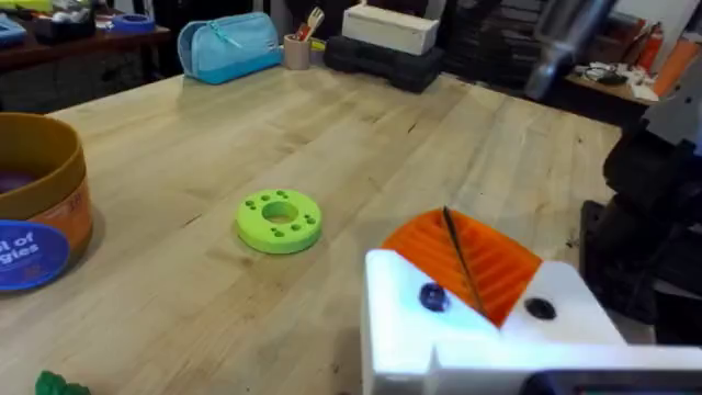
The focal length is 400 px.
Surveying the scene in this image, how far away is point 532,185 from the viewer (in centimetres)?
57.9

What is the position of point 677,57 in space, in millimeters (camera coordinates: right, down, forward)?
(1133, -495, 1373)

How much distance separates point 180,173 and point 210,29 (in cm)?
34.4

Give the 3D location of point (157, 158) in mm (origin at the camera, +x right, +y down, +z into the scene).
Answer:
(-242, -55, 507)

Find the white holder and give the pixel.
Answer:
(482, 340)

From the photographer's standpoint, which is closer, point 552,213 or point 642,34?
point 552,213

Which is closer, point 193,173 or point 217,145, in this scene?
point 193,173

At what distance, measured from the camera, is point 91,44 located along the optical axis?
1.050 metres

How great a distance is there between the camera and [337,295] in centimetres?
36.4

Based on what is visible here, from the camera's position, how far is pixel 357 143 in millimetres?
615

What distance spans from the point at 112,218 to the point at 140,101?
296 mm

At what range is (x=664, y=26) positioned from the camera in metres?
1.509

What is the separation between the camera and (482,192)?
54.6 cm

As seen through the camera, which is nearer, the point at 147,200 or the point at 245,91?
the point at 147,200

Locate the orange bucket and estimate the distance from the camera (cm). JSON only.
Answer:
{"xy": [40, 198], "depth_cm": 28.9}

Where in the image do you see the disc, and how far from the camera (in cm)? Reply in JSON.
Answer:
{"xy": [279, 219], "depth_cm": 43.1}

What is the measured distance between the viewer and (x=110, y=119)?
57.0cm

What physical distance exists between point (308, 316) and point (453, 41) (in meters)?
1.559

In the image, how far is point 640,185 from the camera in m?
0.371

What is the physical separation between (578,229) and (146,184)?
20.71 inches
